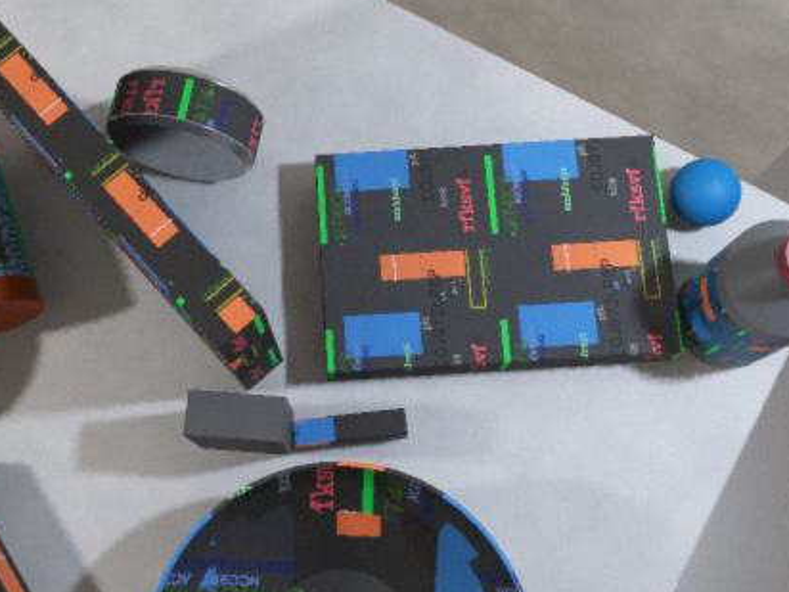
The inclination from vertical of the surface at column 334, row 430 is 89 deg.
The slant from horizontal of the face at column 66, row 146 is 0 deg.
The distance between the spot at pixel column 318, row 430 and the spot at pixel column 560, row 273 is 6.3 in.
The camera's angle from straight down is 14 deg.
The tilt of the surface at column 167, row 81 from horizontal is 6 deg.
